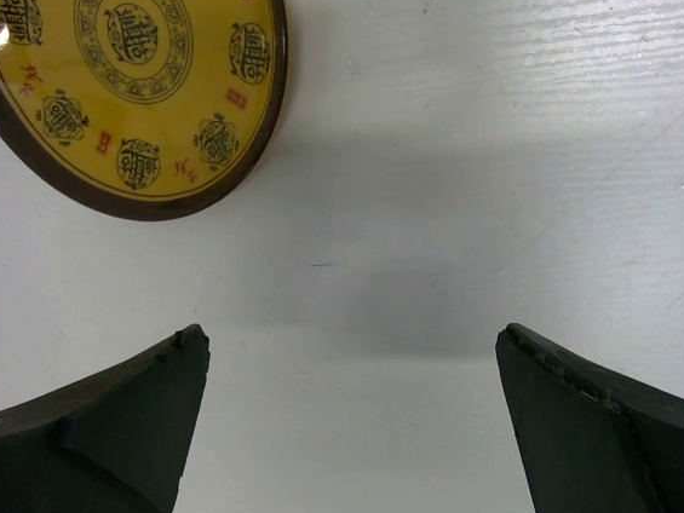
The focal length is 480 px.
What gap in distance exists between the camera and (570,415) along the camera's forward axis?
0.322 feet

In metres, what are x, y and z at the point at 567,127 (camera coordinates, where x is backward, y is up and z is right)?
(-0.177, 0.048, 0.083)

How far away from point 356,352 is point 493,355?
2.56 inches

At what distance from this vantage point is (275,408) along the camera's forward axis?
26.6cm

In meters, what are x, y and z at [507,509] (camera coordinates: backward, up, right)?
(-0.256, -0.137, 0.089)

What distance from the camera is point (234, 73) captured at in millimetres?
196

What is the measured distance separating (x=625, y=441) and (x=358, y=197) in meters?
0.146

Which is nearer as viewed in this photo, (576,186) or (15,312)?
(576,186)

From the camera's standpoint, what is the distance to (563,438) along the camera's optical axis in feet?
0.333

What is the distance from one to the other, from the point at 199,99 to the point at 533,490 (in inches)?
7.28

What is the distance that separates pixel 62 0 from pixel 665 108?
235 millimetres

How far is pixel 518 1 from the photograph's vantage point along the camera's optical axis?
165 mm

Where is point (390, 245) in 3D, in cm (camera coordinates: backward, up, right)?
(-21.2, 0.5, 2.1)

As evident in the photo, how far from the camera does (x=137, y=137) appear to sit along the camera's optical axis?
0.215 meters

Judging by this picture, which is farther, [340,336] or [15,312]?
[15,312]

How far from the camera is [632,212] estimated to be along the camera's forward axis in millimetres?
183

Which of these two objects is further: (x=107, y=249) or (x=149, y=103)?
(x=107, y=249)

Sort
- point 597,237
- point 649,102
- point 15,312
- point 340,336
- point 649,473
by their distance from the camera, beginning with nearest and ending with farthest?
point 649,473, point 649,102, point 597,237, point 340,336, point 15,312

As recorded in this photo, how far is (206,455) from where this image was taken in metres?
0.294

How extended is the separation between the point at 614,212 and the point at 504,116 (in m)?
0.057

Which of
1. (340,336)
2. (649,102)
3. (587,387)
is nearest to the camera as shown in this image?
(587,387)

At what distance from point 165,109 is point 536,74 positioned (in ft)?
0.491

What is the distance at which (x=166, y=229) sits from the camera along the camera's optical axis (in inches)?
9.30
